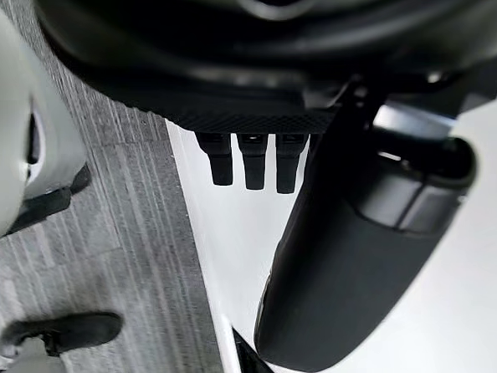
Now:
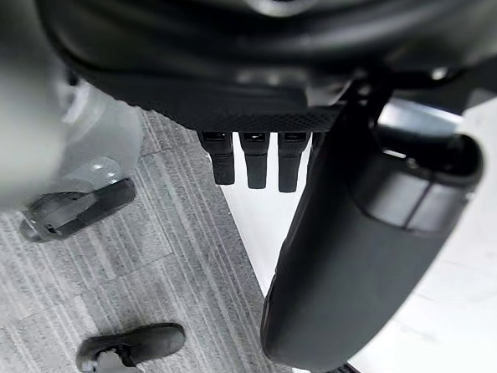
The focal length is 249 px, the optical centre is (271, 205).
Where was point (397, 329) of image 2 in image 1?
hidden
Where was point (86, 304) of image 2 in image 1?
[17, 289]
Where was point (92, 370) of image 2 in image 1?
[14, 355]
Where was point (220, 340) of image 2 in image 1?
[157, 340]
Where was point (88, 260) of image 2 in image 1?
[26, 244]
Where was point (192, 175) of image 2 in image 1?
[153, 172]
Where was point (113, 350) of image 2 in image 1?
[39, 336]
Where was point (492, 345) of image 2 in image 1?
[372, 364]
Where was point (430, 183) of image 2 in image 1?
on the gripper
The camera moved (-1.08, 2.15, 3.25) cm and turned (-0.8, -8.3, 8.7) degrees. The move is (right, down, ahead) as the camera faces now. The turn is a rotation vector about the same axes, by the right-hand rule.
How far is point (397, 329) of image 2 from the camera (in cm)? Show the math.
In image 1: hidden, so can't triangulate
Estimated depth ≈ 22.9 cm
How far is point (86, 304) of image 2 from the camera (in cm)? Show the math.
In image 1: (17, 289)
Lens distortion: too large to triangulate
Estimated depth ≈ 49.2 cm
